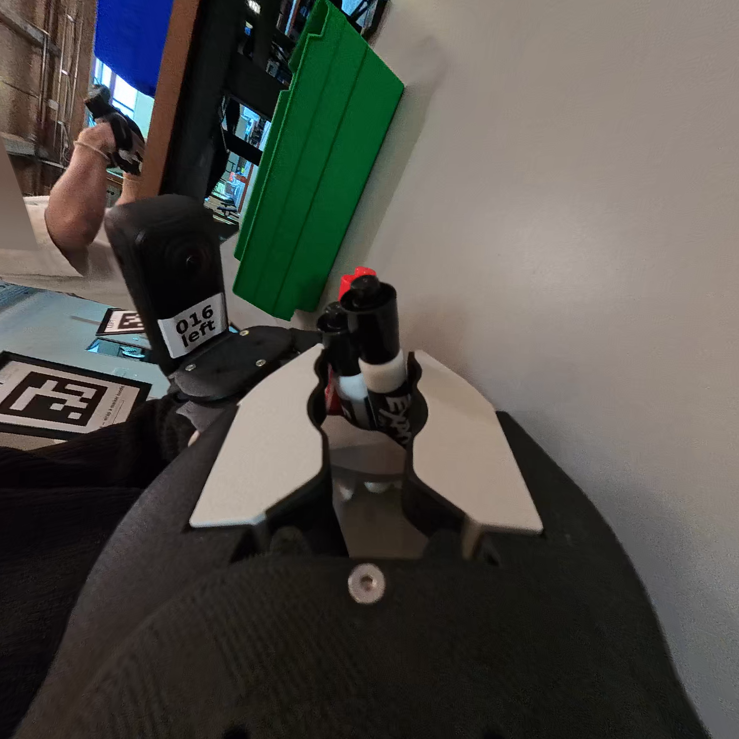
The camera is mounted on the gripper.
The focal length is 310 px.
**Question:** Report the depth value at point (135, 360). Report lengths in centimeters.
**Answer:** 445.8 cm

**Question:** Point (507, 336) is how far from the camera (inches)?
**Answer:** 5.9 in

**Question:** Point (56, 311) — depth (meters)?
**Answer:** 4.336 m

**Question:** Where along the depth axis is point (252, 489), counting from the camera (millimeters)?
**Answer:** 69 mm

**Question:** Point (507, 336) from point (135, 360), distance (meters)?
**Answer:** 5.507 m

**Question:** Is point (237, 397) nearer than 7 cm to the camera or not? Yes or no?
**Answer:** No

